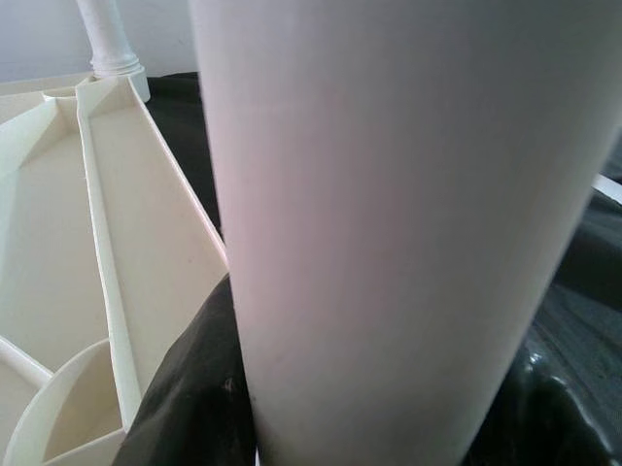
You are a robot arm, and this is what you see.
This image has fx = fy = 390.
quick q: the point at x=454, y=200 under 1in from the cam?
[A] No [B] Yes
A
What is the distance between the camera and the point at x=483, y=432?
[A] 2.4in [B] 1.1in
A
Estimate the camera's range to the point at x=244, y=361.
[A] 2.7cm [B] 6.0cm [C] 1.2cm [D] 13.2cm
B
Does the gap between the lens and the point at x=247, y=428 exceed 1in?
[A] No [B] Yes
B
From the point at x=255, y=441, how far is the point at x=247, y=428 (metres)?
0.004m
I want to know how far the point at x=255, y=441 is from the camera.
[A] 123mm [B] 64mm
B
